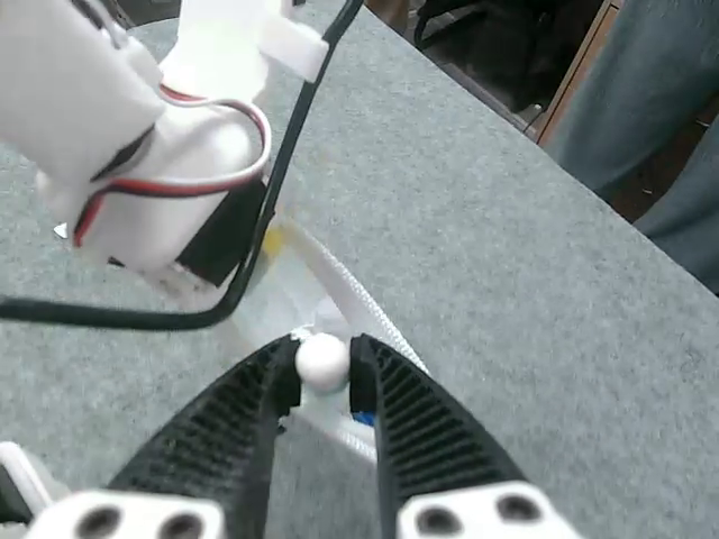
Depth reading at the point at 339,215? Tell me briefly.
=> It's about 39.1 centimeters away.
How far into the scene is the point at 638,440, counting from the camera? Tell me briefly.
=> Estimated at 32.6 centimeters.
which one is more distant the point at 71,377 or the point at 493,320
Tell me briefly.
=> The point at 493,320, by depth.
